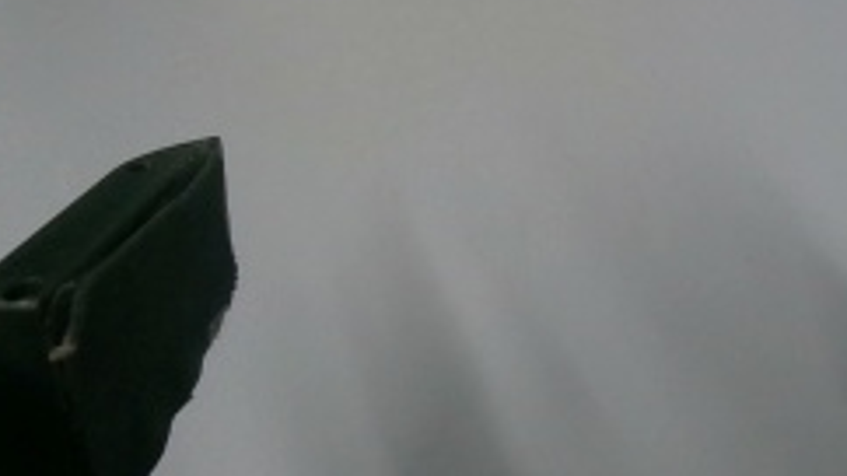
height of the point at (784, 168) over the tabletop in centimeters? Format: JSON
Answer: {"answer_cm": 0}
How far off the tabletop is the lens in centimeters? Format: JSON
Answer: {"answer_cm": 15}
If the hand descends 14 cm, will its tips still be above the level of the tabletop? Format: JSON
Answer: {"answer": false}
